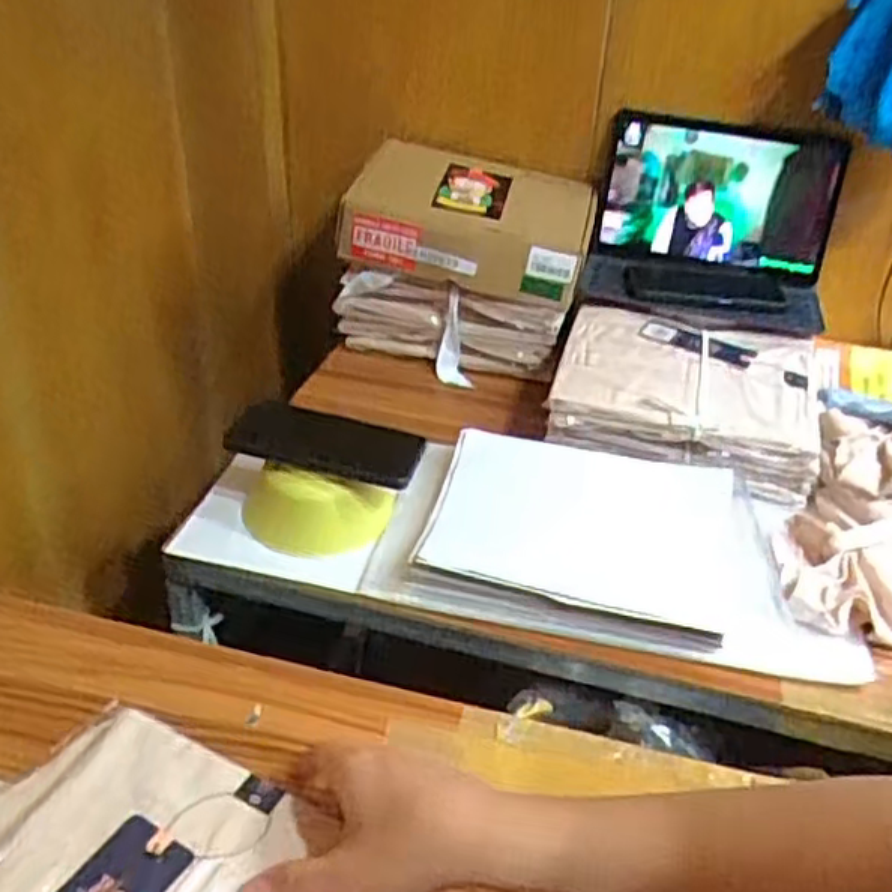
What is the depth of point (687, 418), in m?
0.905
